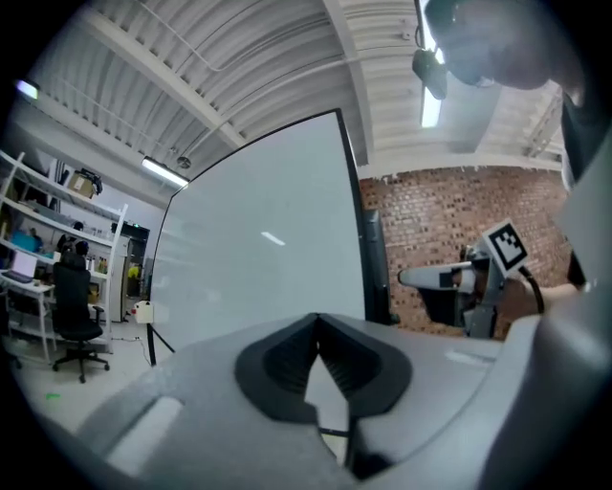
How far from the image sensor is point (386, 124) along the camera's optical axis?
1.18 m

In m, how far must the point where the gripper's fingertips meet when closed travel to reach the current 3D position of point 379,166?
1.92

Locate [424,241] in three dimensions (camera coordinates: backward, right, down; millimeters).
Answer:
(-1148, 1088, -12)

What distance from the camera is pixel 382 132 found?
1.28 m

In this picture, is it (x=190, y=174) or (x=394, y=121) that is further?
(x=190, y=174)

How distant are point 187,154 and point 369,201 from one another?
2.10 m

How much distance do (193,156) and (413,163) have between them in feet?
9.04

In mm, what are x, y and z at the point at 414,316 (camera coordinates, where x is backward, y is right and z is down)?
(-1018, 928, 644)

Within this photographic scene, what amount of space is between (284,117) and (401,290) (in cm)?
199.4

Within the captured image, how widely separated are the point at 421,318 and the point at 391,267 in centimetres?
53.7

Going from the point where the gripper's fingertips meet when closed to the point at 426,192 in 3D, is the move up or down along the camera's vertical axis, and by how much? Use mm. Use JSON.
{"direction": "up", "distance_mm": 586}

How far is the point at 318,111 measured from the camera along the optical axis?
1111mm

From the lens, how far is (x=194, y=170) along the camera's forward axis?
5.458 ft

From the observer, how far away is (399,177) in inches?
54.87

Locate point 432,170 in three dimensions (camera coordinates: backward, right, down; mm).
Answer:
(-1246, 1421, -828)

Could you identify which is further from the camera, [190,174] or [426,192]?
[190,174]

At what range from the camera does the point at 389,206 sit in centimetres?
136.6

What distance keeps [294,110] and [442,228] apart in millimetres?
1830

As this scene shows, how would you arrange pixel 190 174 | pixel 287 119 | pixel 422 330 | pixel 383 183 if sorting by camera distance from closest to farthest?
pixel 422 330 → pixel 287 119 → pixel 383 183 → pixel 190 174

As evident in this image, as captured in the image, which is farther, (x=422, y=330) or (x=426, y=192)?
(x=426, y=192)

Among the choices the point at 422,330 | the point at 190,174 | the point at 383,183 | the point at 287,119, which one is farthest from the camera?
the point at 190,174

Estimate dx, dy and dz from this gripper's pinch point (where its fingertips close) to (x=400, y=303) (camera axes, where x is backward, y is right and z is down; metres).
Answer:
(-0.987, 0.802, 0.486)

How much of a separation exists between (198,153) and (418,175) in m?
2.68

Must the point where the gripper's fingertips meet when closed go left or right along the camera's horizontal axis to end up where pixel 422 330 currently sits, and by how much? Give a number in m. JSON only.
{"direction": "right", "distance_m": 0.989}

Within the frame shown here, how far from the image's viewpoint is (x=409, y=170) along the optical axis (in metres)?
1.36

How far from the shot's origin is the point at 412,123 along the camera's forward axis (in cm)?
109.8

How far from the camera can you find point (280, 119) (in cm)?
118.2
